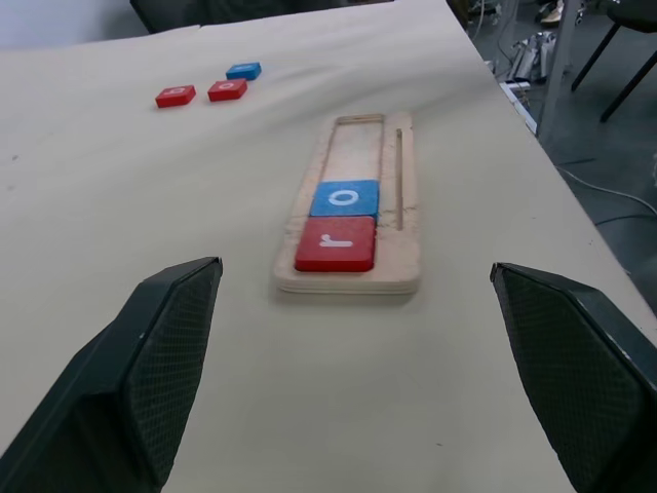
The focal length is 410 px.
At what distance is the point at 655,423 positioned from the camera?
56 millimetres

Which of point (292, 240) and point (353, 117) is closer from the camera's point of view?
point (292, 240)

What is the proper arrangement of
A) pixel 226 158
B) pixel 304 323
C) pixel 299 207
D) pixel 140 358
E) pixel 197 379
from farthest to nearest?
pixel 226 158, pixel 299 207, pixel 304 323, pixel 197 379, pixel 140 358

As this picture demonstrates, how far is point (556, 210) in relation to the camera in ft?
0.60

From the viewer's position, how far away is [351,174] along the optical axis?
0.706 feet

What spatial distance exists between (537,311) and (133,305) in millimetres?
78

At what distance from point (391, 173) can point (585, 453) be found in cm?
15.8

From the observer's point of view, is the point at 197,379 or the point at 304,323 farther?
the point at 304,323

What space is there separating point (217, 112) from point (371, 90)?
12.9 cm

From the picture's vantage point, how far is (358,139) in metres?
0.25

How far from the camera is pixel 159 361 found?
0.219 feet

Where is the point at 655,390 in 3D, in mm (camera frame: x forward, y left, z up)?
(57, -46, -20)

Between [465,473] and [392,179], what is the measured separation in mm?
138

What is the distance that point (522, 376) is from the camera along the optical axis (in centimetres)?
9.2

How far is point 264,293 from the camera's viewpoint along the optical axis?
16.6 cm

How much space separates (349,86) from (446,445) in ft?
0.97

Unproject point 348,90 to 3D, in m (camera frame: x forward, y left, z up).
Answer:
(0.328, -0.016, 0.131)

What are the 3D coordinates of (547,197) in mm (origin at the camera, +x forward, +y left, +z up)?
(190, -104, 26)

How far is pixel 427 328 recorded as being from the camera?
14.1 centimetres

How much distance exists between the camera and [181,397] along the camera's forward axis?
7.5 centimetres

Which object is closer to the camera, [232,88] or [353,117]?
[353,117]

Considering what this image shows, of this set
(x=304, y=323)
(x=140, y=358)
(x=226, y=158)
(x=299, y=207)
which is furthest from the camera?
(x=226, y=158)

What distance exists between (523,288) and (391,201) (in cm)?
10.5
